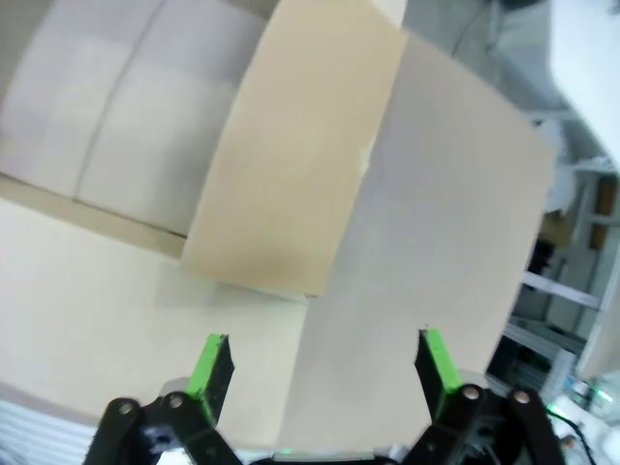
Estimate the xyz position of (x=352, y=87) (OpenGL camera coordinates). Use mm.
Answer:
(30, 111, -235)

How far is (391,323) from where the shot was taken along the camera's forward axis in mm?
445

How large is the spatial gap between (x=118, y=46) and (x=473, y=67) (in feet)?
5.41

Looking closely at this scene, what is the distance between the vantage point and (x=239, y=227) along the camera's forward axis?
217 mm

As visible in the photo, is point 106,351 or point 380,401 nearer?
point 106,351

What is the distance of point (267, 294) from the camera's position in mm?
267

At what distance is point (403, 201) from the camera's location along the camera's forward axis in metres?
0.41

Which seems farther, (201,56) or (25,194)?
(201,56)

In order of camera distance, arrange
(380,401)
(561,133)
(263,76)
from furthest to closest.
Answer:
(561,133), (380,401), (263,76)

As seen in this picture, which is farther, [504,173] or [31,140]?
[504,173]

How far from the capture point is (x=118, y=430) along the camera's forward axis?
75 mm

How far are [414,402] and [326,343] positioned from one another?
213mm

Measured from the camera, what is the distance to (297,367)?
0.41 meters

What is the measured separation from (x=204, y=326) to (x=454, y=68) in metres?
0.43

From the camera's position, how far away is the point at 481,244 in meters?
0.48

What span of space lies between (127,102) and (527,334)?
1.52m

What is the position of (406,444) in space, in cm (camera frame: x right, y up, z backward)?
(16.7, -35.5, -52.2)

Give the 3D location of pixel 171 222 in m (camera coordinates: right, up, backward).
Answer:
(-0.136, 0.018, -0.324)

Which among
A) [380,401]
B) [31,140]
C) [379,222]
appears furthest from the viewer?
[380,401]

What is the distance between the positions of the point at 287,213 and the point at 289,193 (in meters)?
0.01

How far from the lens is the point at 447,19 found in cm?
132.7

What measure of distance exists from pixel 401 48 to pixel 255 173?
166 mm

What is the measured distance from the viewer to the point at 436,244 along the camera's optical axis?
0.45 m
